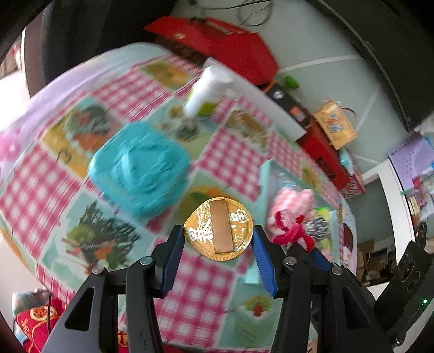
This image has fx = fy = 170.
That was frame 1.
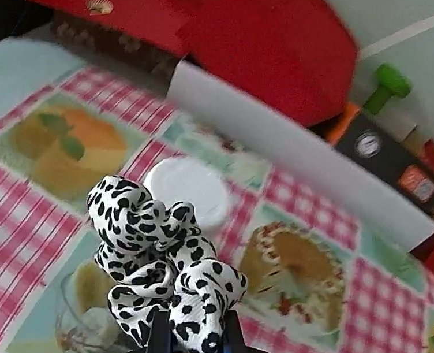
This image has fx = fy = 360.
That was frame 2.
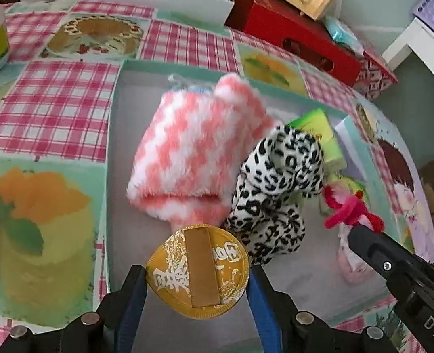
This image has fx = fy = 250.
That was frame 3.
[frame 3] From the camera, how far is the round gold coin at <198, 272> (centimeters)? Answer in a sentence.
The depth of the round gold coin at <198, 272> is 11.2 centimeters.
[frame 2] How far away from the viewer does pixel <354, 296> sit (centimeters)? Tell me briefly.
The range from the camera to pixel <354, 296> is 31.7 centimeters.
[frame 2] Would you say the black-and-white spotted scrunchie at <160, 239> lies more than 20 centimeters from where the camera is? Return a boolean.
false
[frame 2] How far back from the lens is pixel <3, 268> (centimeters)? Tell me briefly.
The photo places pixel <3, 268> at a depth of 21.0 centimeters.
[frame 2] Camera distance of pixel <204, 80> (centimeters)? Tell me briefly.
The camera is separated from pixel <204, 80> by 42.1 centimeters.
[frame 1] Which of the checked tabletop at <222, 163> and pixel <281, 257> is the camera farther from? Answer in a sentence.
Between the checked tabletop at <222, 163> and pixel <281, 257>, the object deeper in the scene is the checked tabletop at <222, 163>.
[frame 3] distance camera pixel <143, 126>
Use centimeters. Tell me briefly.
The z-distance from the camera to pixel <143, 126> is 19.2 centimeters.
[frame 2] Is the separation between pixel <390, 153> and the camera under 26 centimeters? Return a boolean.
false
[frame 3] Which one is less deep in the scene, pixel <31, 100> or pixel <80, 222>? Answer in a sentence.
Weighing pixel <31, 100> against pixel <80, 222> for camera distance, the nearer is pixel <80, 222>.
